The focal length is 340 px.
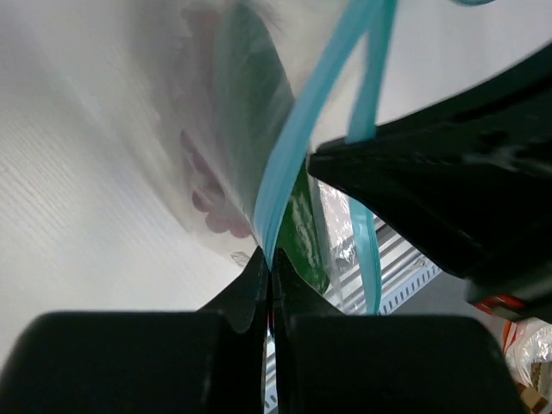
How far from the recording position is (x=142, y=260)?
0.291 m

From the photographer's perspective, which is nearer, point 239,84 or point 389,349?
point 389,349

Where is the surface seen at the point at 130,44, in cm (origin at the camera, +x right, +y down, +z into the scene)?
(-10.2, -11.5, 23.1)

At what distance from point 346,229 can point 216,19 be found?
252 millimetres

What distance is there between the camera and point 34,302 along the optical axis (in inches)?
10.23

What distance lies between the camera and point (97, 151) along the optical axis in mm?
244

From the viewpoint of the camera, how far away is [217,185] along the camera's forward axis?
295mm

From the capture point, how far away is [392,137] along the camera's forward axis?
12.6 centimetres

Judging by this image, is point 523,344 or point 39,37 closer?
point 39,37

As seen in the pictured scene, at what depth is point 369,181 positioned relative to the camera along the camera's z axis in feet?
0.463

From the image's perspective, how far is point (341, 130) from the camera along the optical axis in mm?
341

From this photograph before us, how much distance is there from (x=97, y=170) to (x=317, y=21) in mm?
219

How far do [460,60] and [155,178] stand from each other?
14.24 inches

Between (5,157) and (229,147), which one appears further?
(229,147)

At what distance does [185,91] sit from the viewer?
25.8 centimetres

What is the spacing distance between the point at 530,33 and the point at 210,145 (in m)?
0.443

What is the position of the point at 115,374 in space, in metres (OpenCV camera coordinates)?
(-0.015, 0.015, 0.030)
